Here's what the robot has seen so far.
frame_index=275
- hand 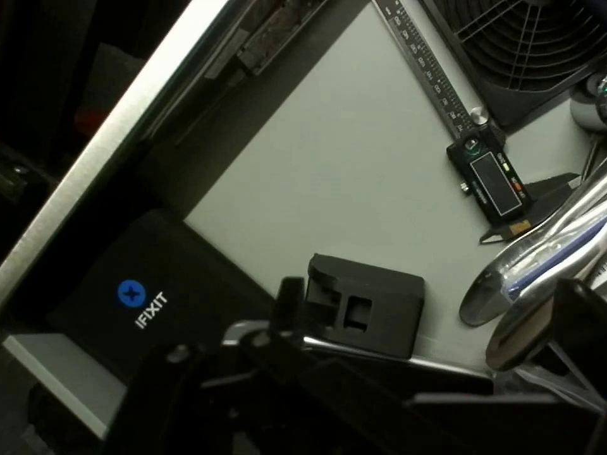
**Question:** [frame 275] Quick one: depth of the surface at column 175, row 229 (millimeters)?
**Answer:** 341 millimeters

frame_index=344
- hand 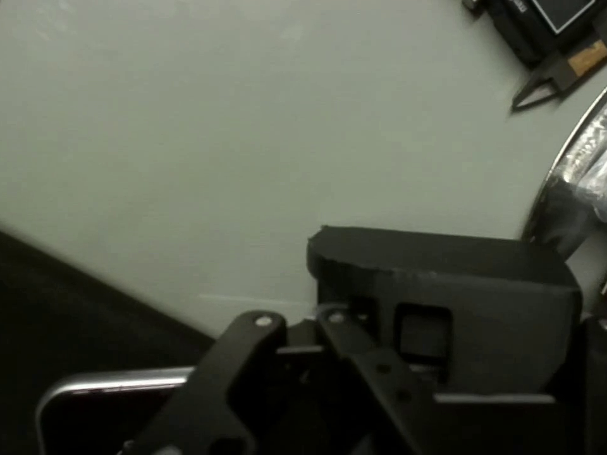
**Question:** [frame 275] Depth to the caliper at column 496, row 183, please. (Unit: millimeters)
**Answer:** 291 millimeters

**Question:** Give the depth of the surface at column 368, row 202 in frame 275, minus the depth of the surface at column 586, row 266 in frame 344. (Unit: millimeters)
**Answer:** 164 millimeters

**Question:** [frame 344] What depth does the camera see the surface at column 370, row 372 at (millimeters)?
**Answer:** 94 millimeters

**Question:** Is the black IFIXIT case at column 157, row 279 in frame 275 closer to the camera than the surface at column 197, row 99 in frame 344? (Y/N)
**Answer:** N

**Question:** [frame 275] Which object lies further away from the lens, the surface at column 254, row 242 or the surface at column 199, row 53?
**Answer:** The surface at column 254, row 242

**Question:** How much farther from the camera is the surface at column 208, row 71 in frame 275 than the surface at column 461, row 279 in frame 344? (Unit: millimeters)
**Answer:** 182 millimeters

